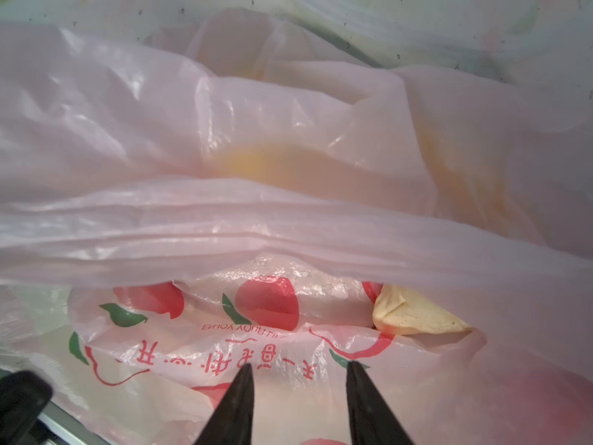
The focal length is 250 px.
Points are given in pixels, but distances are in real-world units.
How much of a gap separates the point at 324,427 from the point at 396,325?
9.2 centimetres

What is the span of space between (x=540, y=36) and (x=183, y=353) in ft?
1.191

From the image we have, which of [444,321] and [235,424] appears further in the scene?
[444,321]

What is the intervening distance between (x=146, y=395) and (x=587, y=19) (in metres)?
0.436

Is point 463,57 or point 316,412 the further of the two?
point 463,57

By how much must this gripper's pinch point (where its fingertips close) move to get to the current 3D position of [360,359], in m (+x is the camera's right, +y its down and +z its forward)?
(0.048, 0.041, 0.090)

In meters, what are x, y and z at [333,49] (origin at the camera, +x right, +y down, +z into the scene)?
(0.031, -0.135, 0.214)

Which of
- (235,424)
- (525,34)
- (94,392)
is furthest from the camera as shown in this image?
(525,34)

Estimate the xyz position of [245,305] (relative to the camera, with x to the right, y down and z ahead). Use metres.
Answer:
(-0.042, 0.065, 0.206)

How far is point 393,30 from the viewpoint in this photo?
214 mm

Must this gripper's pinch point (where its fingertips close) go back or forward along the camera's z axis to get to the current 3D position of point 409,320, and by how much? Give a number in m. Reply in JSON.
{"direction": "forward", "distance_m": 0.090}

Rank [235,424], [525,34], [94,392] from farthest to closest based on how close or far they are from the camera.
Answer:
[525,34] > [94,392] > [235,424]

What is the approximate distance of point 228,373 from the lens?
0.179 meters

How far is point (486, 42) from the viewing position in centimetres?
21.0

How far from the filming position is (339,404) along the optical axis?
0.607 feet

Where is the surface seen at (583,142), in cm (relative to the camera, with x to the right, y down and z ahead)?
(23.6, -6.2, 20.8)

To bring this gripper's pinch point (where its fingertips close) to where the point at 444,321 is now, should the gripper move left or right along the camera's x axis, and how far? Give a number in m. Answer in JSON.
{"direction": "right", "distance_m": 0.109}

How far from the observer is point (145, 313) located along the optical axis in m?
0.189

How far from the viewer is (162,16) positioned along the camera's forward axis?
0.719ft

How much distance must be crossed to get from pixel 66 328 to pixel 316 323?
18.3 cm

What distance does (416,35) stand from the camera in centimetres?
21.3

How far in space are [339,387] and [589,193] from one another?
25.7 cm

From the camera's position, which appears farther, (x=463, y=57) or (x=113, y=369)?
(x=463, y=57)

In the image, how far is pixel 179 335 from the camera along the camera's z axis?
18.6 cm

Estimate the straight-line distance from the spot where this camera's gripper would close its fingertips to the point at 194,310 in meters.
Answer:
0.137

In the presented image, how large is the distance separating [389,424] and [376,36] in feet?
0.817

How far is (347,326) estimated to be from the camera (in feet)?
0.613
